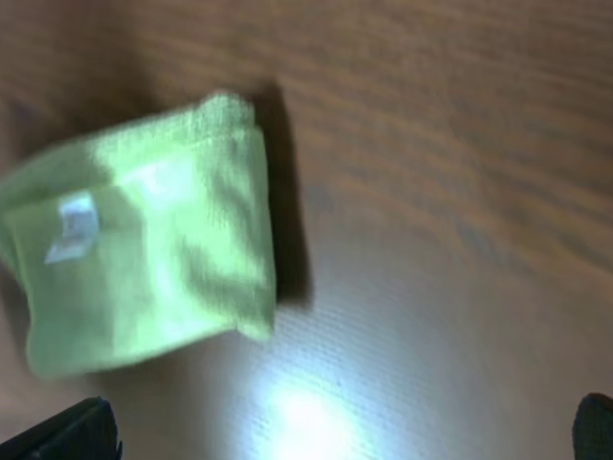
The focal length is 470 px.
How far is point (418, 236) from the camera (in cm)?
22.7
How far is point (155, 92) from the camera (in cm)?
27.4
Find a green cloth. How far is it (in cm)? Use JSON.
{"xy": [124, 223], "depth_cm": 23.6}
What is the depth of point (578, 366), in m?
0.206
